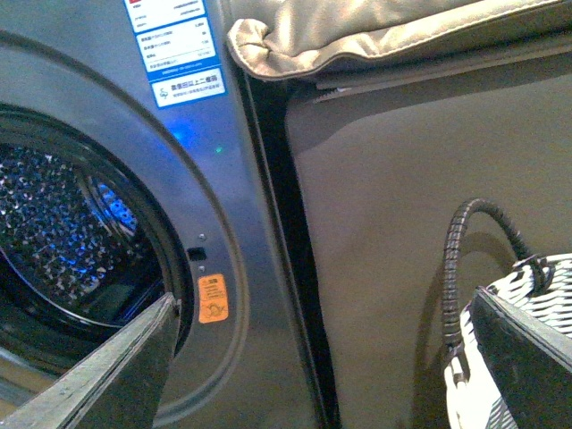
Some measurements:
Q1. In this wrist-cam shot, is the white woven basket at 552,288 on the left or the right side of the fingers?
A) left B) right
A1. B)

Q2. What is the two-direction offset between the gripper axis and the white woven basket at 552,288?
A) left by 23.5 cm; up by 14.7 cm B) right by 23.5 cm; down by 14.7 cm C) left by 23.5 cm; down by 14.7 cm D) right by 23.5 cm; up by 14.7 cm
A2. B)

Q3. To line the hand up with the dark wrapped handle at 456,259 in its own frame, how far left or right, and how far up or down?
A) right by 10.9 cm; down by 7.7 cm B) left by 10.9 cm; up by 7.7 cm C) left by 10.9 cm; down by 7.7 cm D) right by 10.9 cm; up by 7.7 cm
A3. A)

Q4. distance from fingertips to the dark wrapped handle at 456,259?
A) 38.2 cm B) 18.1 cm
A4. B)

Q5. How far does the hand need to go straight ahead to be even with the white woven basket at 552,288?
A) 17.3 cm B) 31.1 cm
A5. A)

